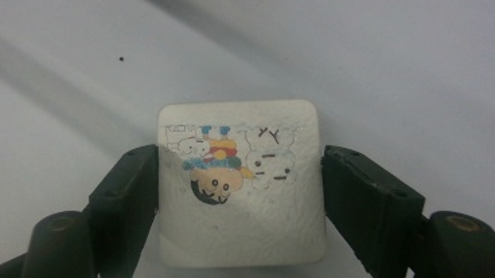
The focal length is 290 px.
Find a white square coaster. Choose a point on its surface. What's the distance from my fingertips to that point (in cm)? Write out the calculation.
Where the fingertips would meet: at (236, 165), depth: about 11.2 cm
White square coaster: at (242, 212), depth: about 8.5 cm
Ahead = object depth - fingertip depth = 8.5 - 11.2 = -2.7 cm
Right of the fingertips: about 0.0 cm
Down from the fingertips: about 1.2 cm
Distance = sqrt(ahead^2 + right^2 + down^2) = sqrt((-2.7)^2 + 0.0^2 + 1.2^2) = 3.0 cm
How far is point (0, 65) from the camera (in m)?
0.137
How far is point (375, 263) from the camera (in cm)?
6.7
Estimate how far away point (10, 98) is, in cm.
13.3
